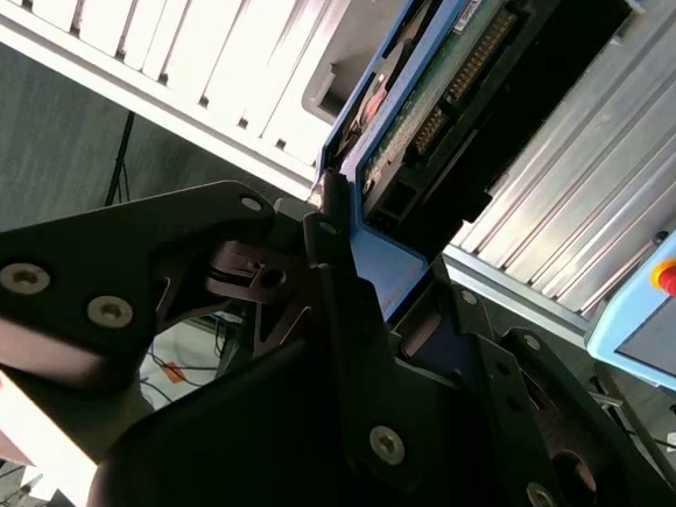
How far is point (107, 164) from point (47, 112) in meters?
0.197

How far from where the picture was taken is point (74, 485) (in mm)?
65

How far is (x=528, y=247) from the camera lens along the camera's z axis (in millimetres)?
499

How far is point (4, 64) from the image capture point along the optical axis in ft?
3.888

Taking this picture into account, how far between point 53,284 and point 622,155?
1.669 ft

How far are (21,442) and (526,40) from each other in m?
0.127

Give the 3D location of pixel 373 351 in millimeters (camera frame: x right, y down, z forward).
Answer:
(6, 17, 82)

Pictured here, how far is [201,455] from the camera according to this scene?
5.8 cm

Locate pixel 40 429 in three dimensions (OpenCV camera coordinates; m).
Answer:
(-0.042, 0.025, 0.065)

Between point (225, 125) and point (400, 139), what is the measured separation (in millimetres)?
338

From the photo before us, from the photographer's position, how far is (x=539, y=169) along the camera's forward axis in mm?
455

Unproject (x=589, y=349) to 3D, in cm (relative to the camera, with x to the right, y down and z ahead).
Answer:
(28.7, 11.0, 52.2)

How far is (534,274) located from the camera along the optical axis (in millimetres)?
519

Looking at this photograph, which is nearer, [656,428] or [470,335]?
[470,335]

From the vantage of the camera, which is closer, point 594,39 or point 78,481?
point 78,481

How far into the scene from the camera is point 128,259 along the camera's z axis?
0.079 metres

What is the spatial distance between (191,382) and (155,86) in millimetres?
1311

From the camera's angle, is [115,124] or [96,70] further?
[115,124]

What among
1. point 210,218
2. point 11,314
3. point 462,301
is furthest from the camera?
point 462,301

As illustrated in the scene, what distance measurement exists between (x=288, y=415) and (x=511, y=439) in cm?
3.9

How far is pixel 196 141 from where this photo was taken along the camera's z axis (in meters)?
0.444

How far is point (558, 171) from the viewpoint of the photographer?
457 mm

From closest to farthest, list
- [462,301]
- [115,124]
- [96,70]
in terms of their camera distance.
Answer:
1. [462,301]
2. [96,70]
3. [115,124]
